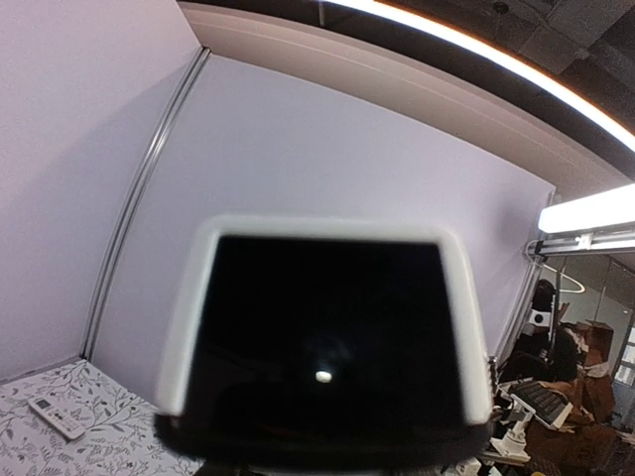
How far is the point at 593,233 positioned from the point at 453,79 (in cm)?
204.8

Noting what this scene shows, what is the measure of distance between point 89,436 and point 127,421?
0.386 ft

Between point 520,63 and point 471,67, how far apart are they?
0.658 metres

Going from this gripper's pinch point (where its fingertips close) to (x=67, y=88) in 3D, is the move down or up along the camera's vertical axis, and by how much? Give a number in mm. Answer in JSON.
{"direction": "up", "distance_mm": 318}

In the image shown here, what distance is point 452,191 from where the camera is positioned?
780mm

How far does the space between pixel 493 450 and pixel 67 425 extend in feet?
4.765

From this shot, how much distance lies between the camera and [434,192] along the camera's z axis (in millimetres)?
783

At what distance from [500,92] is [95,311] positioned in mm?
2766

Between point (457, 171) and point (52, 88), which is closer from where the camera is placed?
point (52, 88)

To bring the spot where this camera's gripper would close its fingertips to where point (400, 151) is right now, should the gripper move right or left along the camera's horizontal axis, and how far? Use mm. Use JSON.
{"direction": "right", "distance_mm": 210}

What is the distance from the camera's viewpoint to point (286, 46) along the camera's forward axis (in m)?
2.337

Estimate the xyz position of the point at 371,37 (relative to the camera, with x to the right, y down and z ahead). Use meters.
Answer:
(0.434, -1.493, 2.260)

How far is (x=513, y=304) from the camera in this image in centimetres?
74.7

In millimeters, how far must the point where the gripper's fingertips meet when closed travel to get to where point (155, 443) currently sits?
716

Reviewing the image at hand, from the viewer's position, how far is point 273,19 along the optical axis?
227.4 cm

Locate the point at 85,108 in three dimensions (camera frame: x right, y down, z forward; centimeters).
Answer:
(-45.5, -24.9, 53.8)

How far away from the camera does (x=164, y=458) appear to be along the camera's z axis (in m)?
0.546

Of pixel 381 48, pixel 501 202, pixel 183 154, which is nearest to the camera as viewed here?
pixel 501 202

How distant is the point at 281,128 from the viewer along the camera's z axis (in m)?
0.816

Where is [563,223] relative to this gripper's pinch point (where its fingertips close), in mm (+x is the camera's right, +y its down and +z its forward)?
(492, -71, 454)

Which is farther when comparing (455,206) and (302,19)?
(302,19)

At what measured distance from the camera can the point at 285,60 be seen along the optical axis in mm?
2346

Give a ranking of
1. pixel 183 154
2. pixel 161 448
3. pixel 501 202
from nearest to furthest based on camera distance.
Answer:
1. pixel 161 448
2. pixel 501 202
3. pixel 183 154

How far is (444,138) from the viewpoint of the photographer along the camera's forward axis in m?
0.792

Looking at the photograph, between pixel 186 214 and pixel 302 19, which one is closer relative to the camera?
pixel 186 214

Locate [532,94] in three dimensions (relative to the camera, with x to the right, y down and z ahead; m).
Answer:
(1.719, -1.096, 2.142)

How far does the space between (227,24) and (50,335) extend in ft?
8.654
